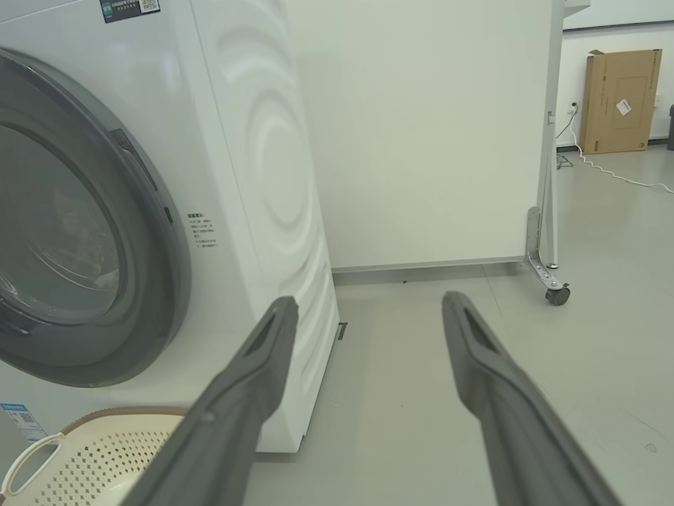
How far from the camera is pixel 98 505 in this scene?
0.646m

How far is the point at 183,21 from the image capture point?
409mm

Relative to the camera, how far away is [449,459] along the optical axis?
61.7cm

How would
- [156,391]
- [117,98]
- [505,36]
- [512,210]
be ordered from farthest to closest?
1. [512,210]
2. [505,36]
3. [156,391]
4. [117,98]

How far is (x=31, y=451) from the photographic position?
0.584 m

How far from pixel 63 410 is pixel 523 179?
1.215 meters

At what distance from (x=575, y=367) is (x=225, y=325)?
729 mm

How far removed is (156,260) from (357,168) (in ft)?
2.353

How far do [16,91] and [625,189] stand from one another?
2366 millimetres

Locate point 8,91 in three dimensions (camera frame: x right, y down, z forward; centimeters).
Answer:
(-37.1, -18.3, 43.8)

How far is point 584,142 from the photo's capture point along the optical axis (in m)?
2.618

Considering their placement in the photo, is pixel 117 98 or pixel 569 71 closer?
pixel 117 98

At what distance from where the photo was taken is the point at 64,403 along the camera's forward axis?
0.695 meters

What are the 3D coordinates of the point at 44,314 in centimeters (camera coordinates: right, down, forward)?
(-46.7, 9.9, 62.3)

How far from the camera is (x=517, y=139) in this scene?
1009 millimetres

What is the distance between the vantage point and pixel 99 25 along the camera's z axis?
408 mm

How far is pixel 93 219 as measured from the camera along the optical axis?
574mm

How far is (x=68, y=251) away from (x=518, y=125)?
107.1 cm

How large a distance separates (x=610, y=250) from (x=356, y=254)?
0.918 meters

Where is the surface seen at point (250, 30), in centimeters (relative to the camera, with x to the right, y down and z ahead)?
(-12.3, -31.8, 54.2)

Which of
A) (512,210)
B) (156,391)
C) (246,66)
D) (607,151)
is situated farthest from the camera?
(607,151)

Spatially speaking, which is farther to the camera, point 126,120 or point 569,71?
point 569,71

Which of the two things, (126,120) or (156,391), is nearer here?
(126,120)
